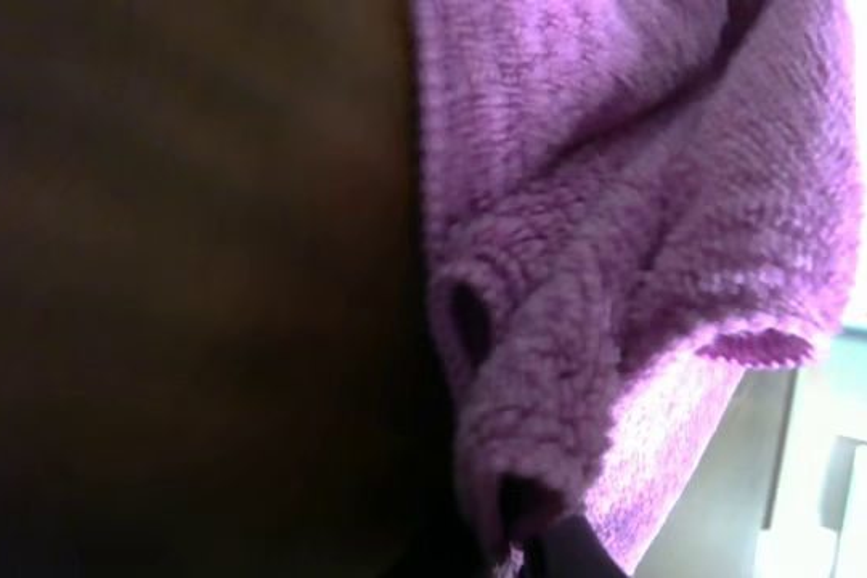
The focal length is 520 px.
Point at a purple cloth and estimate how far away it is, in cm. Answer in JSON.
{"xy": [641, 167], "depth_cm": 10.2}
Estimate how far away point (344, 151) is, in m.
0.068
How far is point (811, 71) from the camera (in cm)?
9.9
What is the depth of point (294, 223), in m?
0.064
